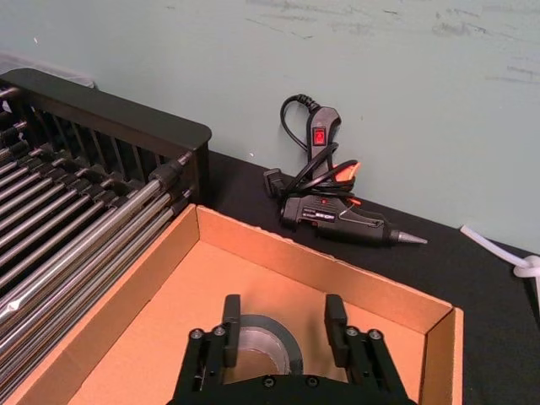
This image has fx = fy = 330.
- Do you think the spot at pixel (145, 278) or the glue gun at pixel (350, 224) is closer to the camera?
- the spot at pixel (145, 278)
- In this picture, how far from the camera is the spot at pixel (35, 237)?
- 25.9 cm
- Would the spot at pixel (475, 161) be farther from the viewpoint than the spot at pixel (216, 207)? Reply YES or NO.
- NO
